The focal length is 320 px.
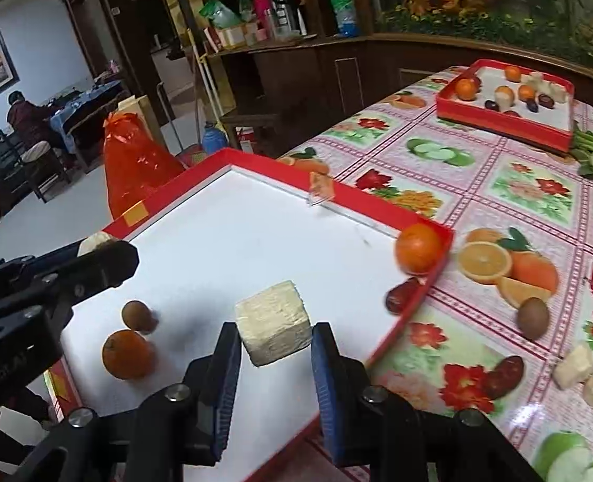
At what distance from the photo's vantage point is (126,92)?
3114mm

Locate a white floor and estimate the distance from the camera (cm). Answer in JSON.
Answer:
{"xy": [51, 207], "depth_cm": 251.7}

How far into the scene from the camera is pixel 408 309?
6.68 inches

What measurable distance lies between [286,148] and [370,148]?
2.657 feet

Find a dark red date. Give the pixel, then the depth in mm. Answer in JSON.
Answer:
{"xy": [401, 295], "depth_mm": 188}

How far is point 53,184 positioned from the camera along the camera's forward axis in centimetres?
302.9

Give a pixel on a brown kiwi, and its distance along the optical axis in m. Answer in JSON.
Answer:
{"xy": [137, 314], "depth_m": 0.200}

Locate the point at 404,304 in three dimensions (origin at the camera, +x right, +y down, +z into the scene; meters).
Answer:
(0.065, 0.037, 0.184)

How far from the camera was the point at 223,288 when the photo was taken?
0.233m

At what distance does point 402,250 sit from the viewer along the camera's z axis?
0.671 feet

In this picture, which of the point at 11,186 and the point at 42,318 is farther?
the point at 11,186

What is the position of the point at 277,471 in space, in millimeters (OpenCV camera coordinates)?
(-8, 119, 136)

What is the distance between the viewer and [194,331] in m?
0.206

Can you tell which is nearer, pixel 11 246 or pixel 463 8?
pixel 463 8

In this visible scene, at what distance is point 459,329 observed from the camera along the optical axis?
0.183 meters

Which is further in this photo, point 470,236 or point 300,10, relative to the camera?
point 300,10

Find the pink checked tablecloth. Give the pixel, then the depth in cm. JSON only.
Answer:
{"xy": [535, 231], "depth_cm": 22.5}

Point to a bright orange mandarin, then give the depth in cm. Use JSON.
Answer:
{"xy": [419, 248], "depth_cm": 19.7}

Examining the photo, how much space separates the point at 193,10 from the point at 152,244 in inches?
81.15

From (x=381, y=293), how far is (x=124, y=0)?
13.072 feet

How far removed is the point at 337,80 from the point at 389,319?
4.730ft

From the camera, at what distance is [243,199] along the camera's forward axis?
315 mm
